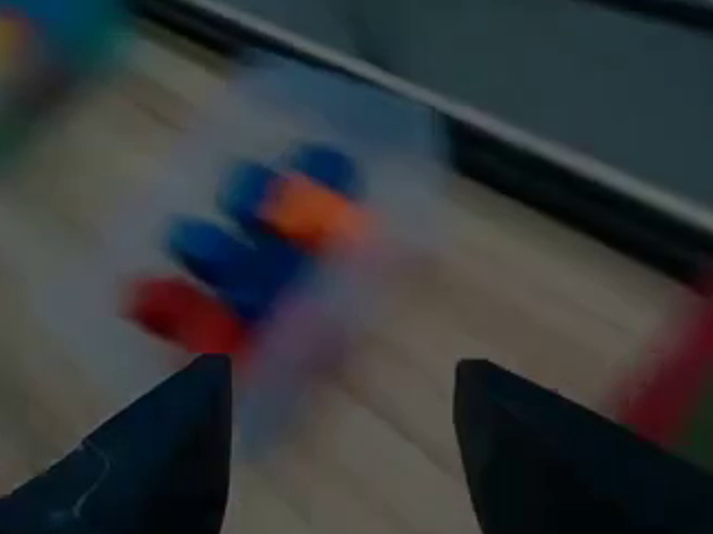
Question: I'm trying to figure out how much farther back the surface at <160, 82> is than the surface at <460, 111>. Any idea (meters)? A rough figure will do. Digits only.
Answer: 0.10

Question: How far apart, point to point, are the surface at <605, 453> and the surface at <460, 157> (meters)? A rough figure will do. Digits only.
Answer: 0.32

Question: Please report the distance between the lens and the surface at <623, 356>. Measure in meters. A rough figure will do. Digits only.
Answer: 0.32

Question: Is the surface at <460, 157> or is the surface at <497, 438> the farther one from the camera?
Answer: surface at <460, 157>

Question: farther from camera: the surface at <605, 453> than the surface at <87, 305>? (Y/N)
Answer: N.

